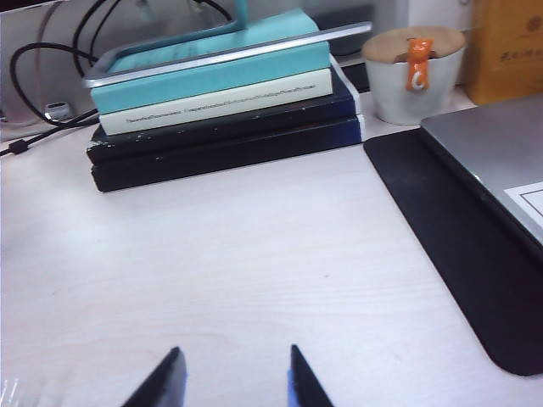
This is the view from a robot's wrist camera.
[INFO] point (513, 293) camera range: 9in
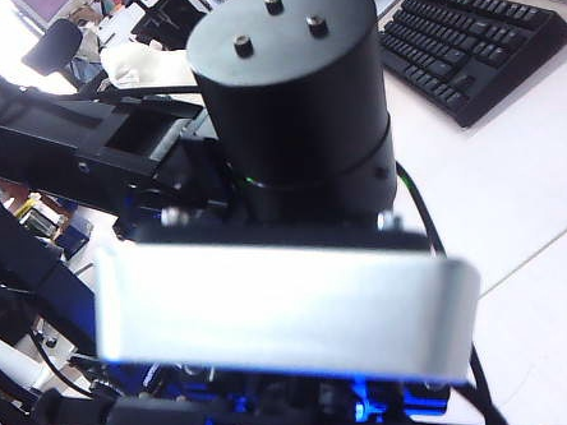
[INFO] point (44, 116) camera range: 11in
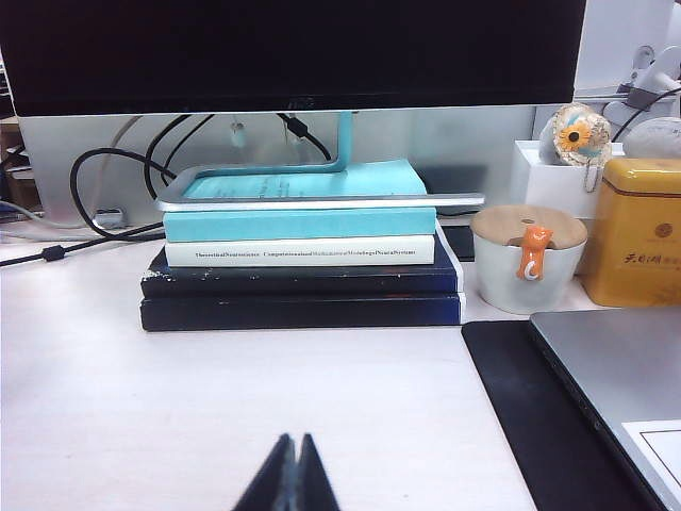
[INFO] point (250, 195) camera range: 19in
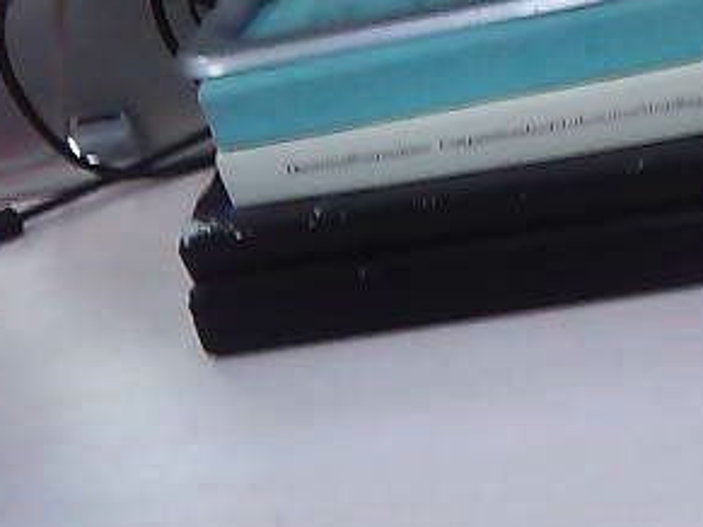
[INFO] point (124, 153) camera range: 28in
